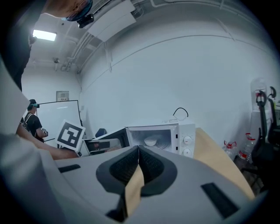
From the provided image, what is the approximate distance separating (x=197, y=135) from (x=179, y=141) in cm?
45.1

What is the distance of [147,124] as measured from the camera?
0.40 m

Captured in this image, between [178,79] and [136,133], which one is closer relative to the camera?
[136,133]

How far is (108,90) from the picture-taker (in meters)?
1.20

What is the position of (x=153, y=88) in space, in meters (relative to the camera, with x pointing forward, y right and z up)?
(0.858, 0.189, 0.321)

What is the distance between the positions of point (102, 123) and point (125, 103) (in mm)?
820

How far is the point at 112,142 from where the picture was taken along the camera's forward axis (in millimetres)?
186

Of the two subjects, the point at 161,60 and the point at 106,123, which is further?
the point at 106,123

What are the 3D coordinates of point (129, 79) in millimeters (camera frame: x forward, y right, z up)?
(994, -170, 522)

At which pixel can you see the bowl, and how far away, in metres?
(150, 141), 0.462 metres

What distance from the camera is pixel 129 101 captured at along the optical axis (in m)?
1.03

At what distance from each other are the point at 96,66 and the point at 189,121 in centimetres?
212.8

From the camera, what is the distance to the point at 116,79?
1097 millimetres

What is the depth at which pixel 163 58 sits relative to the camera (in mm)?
742

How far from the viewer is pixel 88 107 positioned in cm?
163.2

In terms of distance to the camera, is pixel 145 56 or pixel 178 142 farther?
pixel 145 56

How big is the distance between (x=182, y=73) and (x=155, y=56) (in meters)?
0.47

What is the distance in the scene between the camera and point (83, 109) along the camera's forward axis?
1.82 metres
